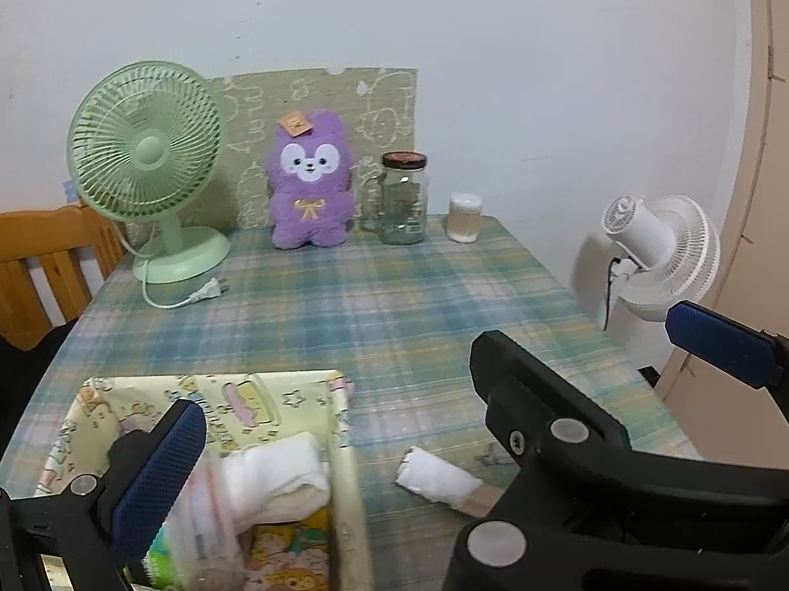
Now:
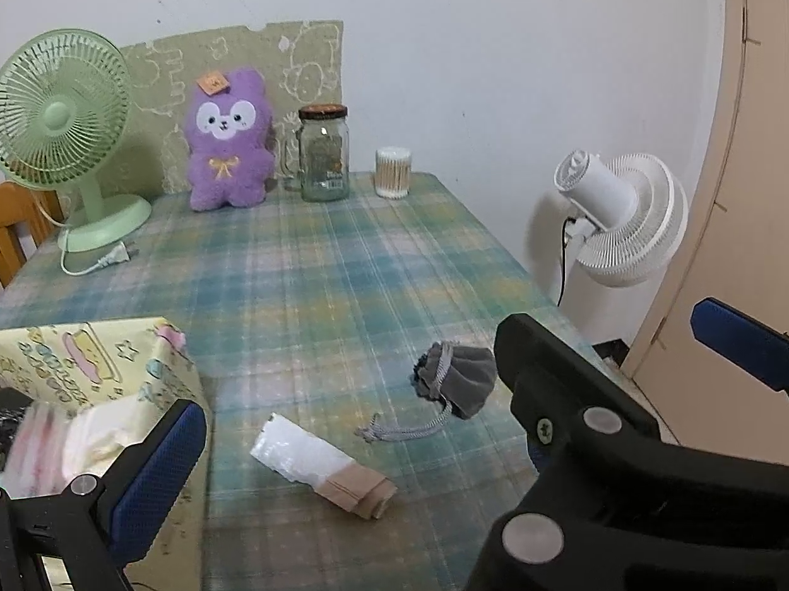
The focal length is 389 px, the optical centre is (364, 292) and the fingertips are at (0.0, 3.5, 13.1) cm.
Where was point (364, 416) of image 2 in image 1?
[481, 445]
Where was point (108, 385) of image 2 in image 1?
[263, 428]
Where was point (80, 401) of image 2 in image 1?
[224, 442]
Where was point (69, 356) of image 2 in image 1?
[226, 404]
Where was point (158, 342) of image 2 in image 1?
[336, 392]
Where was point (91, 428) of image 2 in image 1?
[263, 471]
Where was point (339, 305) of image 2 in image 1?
[441, 348]
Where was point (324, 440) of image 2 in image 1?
[457, 467]
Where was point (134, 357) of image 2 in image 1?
[299, 405]
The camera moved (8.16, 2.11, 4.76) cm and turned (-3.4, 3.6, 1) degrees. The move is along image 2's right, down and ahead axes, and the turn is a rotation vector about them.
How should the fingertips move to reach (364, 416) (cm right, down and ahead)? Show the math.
Match in image 1: (481, 445)
Lens distortion: too large to triangulate
Estimated depth ≈ 26.9 cm
Right of the camera ≈ 0.0 cm
Down from the camera ≈ 8.9 cm
Offset = (right, down, depth) − fingertips = (0.0, 8.9, 26.9) − (0.0, 3.5, 13.1) = (0.0, 5.4, 13.8) cm
Would the fingertips close on that exact spot? no
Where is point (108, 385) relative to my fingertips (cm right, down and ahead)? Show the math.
Match in image 1: (263, 428)
Lens distortion: too large to triangulate
Estimated depth ≈ 21.1 cm
Right of the camera ≈ -16.8 cm
Down from the camera ≈ 6.1 cm
Offset = (right, down, depth) − fingertips = (-16.8, 6.1, 21.1) − (0.0, 3.5, 13.1) = (-16.8, 2.6, 8.0) cm
Would the fingertips close on that exact spot? no
